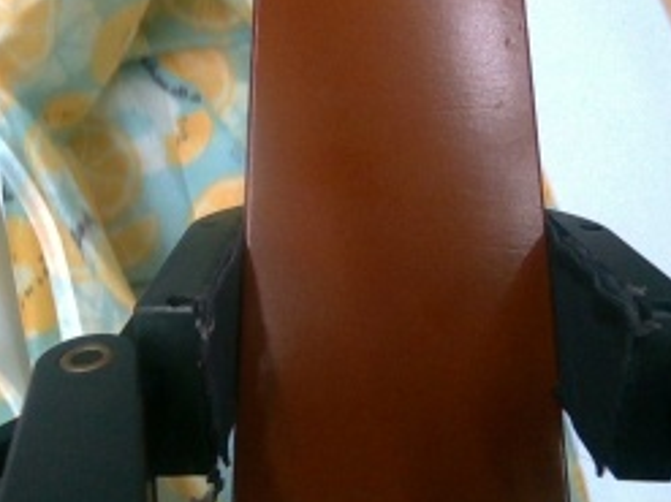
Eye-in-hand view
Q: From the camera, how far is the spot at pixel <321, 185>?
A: It's 88 millimeters away.
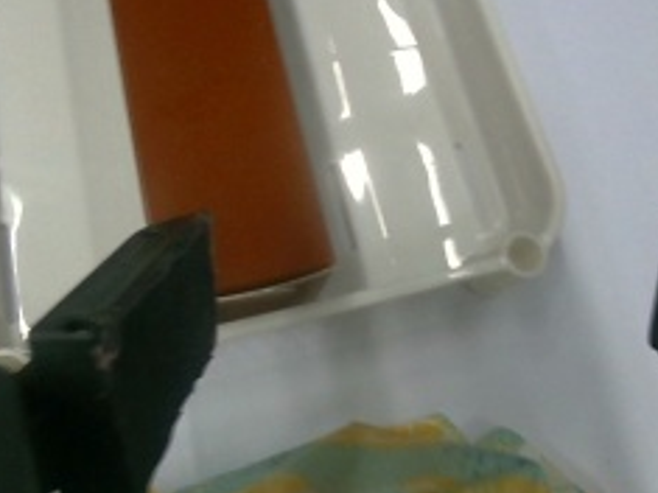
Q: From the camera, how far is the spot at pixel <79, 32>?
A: It's 242 millimeters away.
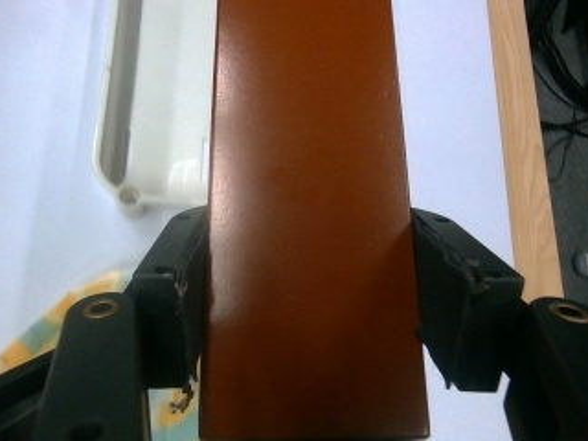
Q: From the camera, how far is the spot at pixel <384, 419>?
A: It's 76 millimeters away.
